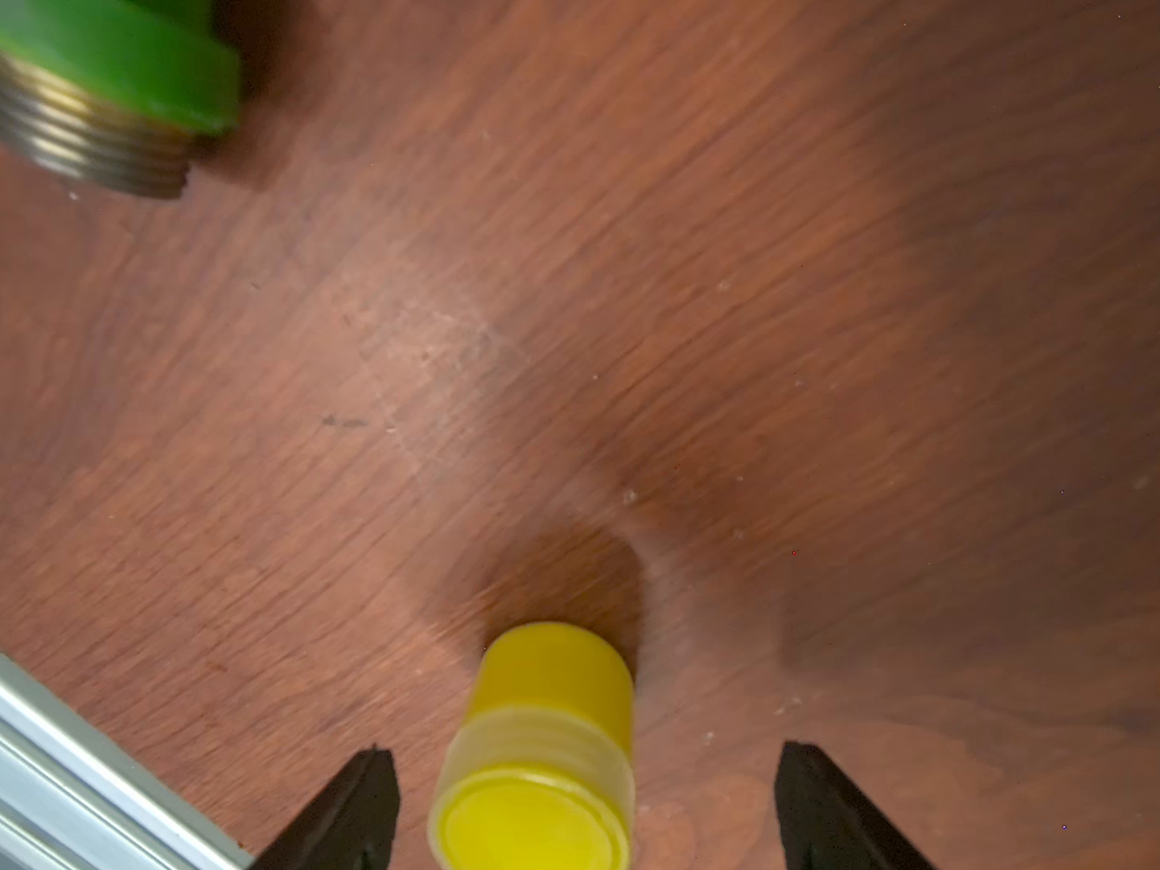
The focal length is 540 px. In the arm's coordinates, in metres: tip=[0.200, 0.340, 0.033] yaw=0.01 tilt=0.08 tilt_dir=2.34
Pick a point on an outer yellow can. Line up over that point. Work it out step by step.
Outer yellow can: at (532, 795)
Going straight down, the gripper lands at: (592, 782)
Error right in the image ≈ -0.009 m
Error up in the image ≈ 0.005 m (measured parallel to the ground, though from here the point appears below the landing spot)
Image right, in the arm's axes = (cos(yaw), sin(yaw)) = (cos(0.01), sin(0.01)) = (1.000, 0.010)
Image up, in the arm's axes = (-sin(yaw), cos(yaw)) = (-0.010, 1.000)
Move = error right × image right + error up × image up = -0.009 × (1.000, 0.010) + 0.005 × (-0.010, 1.000) = (-0.009, 0.005) m
Target = tip + move = (0.200, 0.340) + (-0.009, 0.005) = (0.191, 0.345) m
Distance to move = √((-0.009)² + 0.005²) = 0.010 m
Lined up already (within 0.02 m)? 0.010 < 0.02, so yes
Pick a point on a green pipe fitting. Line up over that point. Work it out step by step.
Green pipe fitting: at (109, 78)
Going straight down, the gripper lands at: (592, 782)
Error right in the image ≈ -0.055 m
Error up in the image ≈ 0.098 m
Image right, in the arm's axes = (cos(yaw), sin(yaw)) = (cos(0.01), sin(0.01)) = (1.000, 0.010)
Image up, in the arm's axes = (-sin(yaw), cos(yaw)) = (-0.010, 1.000)
Move = error right × image right + error up × image up = -0.055 × (1.000, 0.010) + 0.098 × (-0.010, 1.000) = (-0.056, 0.097) m
Target = tip + move = (0.200, 0.340) + (-0.056, 0.097) = (0.144, 0.437) m
Distance to move = √((-0.056)² + 0.097²) = 0.112 m
Lined up already (within 0.02 m)? 0.112 ≥ 0.02, so no
